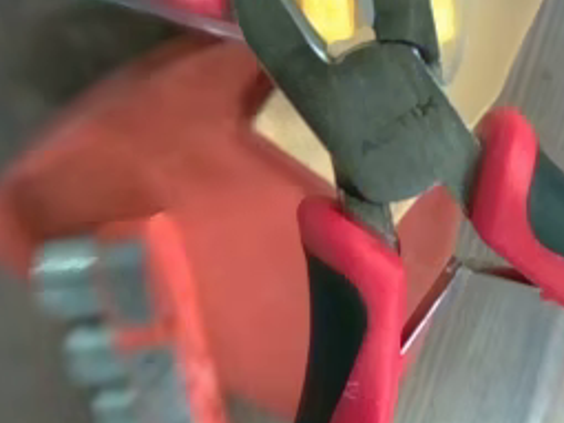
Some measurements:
camera to point 45,23 distance pls
Answer in metres.
=> 0.142m.
From the camera's point of view, which is nearer: point 370,315 or point 76,331?
=> Point 370,315.
Which is the far one, point 136,3 or point 350,386?
=> Point 136,3.
Camera distance of point 118,187? Answer in metres.
=> 0.138m.
distance camera point 80,114
Answer in metres.
=> 0.136m.
What's the as-the-crow-flies distance from point 136,3 to point 350,386? Answer in metres.
=> 0.066m.
What's the as-the-crow-flies distance from point 80,114 to point 370,315? Answer in metres.
=> 0.080m.
Roughly how far is point 76,331 from point 118,187 in the actual scene? Answer in metres.
=> 0.029m.
